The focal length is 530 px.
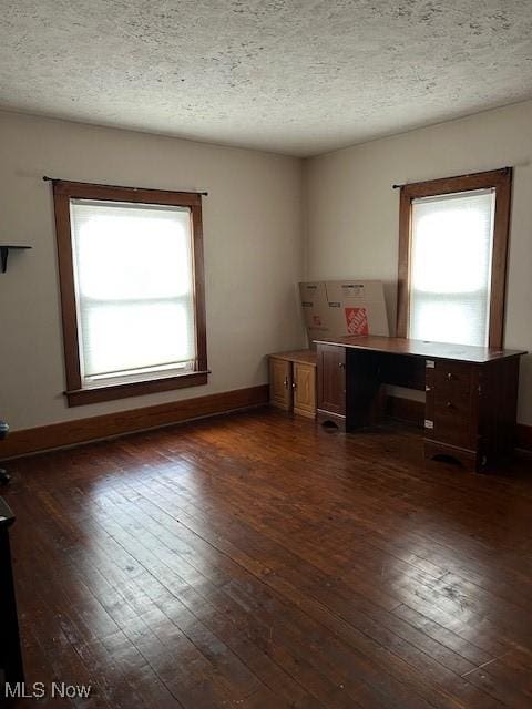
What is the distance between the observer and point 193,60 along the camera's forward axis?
307cm

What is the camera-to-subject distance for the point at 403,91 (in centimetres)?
367

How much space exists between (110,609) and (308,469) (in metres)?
1.90

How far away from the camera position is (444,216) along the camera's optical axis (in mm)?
4512

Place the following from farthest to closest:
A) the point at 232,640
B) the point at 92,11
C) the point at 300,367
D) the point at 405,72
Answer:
the point at 300,367
the point at 405,72
the point at 92,11
the point at 232,640

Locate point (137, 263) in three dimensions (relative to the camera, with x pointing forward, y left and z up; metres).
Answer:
(4.70, 1.14, 0.82)

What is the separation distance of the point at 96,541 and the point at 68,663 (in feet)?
3.11

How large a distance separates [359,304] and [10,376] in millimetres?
3205

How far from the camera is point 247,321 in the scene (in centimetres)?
556

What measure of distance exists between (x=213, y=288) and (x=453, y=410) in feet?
8.52

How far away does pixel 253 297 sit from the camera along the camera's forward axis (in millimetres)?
5574

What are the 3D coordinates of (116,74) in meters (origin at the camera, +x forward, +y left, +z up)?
(3.27, 0.93, 1.74)

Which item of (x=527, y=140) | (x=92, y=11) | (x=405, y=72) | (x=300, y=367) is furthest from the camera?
(x=300, y=367)

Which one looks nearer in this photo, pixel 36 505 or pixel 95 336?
pixel 36 505

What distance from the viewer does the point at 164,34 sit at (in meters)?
2.73

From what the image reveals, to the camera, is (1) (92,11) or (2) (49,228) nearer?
(1) (92,11)

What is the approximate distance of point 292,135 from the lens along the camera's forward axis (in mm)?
4863

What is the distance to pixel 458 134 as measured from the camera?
14.3ft

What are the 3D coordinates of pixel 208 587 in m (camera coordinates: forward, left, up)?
(2.41, 0.26, -1.07)

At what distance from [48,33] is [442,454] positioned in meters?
3.64

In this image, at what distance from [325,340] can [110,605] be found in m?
3.14

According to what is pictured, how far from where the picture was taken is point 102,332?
457 centimetres

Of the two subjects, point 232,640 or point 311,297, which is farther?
point 311,297
